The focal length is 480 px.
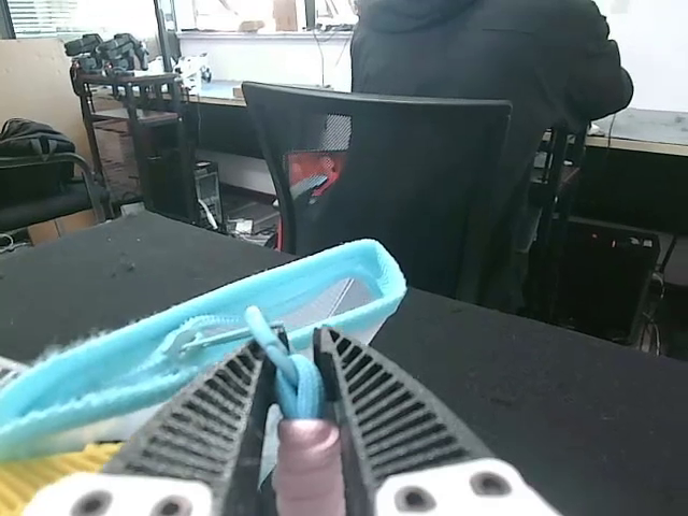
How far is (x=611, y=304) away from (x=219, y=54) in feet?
7.732

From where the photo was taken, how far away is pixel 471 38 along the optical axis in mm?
786

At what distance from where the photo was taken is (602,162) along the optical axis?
150.1 centimetres

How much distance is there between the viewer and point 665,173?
4.778 feet

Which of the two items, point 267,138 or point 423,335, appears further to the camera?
point 267,138

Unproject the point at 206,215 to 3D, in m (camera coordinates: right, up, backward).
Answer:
(-0.746, 0.218, -2.472)

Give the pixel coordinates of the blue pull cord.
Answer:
(292, 385)

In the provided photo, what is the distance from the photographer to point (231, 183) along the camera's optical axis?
2669mm

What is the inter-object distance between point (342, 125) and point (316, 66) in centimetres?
191.8

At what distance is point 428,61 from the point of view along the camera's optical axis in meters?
0.821

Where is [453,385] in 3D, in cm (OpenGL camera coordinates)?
(7.9, -10.1, -38.3)

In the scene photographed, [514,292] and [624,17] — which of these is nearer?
[514,292]

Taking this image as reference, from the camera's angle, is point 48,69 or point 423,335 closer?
point 423,335

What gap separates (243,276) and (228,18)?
2.511 m

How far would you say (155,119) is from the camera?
216.6 centimetres

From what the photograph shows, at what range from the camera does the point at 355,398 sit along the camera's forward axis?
0.326 feet

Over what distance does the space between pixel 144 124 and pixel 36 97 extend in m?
0.518

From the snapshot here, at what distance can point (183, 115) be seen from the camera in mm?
2267
